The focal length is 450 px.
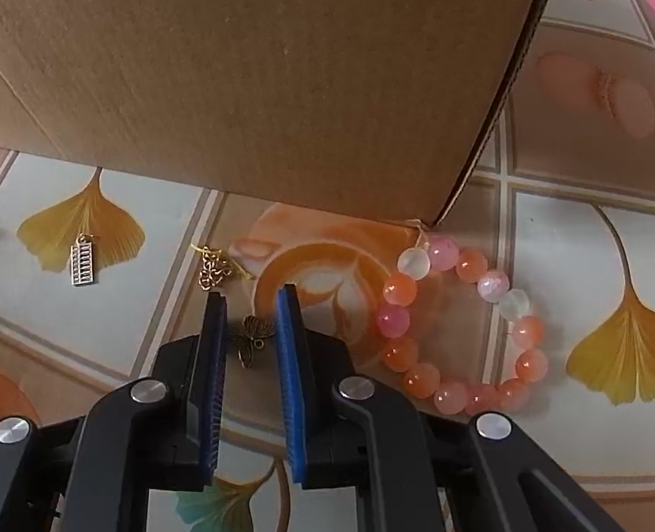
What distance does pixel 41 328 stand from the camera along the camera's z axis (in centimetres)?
12.7

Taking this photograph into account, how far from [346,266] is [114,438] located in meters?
0.089

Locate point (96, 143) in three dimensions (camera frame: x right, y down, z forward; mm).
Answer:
(-78, -40, 133)

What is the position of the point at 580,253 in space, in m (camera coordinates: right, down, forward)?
(0.087, -0.001, 0.137)

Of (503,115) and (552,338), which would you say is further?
(503,115)

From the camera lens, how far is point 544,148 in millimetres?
153

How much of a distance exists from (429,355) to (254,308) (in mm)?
54

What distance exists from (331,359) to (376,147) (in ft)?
0.169

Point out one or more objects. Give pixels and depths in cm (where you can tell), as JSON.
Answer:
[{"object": "small bronze butterfly charm", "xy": [253, 342], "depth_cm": 12.9}, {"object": "gold filigree charm", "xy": [213, 269], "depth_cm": 13.7}, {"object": "peach bead bracelet", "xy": [464, 335]}, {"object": "torn cardboard box", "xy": [253, 43], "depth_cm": 8.1}, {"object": "silver ladder charm", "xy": [85, 266], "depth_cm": 13.5}]

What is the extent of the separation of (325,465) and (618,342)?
0.357 feet

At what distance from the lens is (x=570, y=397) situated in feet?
0.395

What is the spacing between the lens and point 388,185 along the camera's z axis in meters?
0.123

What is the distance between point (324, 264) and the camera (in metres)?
0.139

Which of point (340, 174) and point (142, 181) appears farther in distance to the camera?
point (142, 181)

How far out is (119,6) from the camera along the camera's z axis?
7.4 centimetres

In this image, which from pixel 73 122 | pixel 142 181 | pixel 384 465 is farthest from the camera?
pixel 142 181

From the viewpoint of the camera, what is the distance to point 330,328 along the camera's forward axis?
0.132 m

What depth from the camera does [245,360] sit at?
0.127 m
